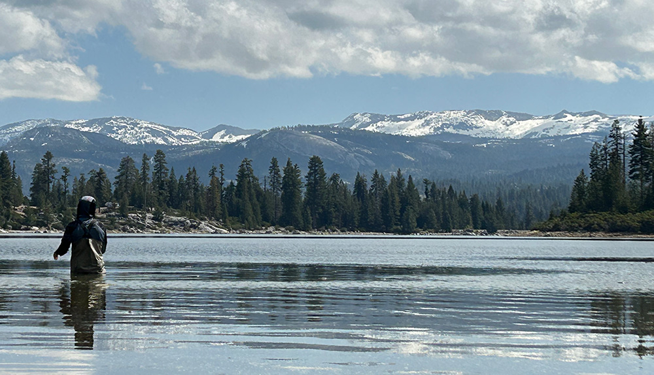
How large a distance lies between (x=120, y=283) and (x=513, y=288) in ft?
55.5

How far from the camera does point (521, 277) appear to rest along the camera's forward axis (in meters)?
40.4

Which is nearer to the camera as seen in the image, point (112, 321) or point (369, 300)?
point (112, 321)

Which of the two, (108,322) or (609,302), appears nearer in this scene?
(108,322)

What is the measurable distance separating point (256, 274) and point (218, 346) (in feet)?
81.8

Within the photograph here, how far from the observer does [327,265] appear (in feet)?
170

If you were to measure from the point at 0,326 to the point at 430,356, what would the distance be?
1017 centimetres

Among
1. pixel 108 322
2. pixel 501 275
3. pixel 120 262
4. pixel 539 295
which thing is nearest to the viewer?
pixel 108 322

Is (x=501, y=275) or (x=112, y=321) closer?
(x=112, y=321)

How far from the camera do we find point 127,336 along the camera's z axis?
16109 millimetres

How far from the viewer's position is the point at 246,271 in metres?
42.1

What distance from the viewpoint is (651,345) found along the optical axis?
1600 centimetres

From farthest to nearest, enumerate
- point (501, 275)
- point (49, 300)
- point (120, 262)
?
point (120, 262)
point (501, 275)
point (49, 300)

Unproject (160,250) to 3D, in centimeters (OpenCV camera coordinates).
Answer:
(-1752, 668, 7756)

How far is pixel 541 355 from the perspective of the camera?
47.8 feet

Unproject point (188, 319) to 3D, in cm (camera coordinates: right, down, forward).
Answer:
(-361, 344, 1920)

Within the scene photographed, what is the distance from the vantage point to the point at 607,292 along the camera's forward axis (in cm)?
3083

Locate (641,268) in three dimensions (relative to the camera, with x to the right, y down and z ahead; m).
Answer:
(22.11, 5.69, 51.72)

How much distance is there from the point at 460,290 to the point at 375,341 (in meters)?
15.3

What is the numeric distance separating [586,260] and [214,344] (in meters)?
56.9

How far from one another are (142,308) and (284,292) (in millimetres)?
7815

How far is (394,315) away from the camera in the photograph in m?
21.1

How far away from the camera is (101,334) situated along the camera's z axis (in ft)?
53.0
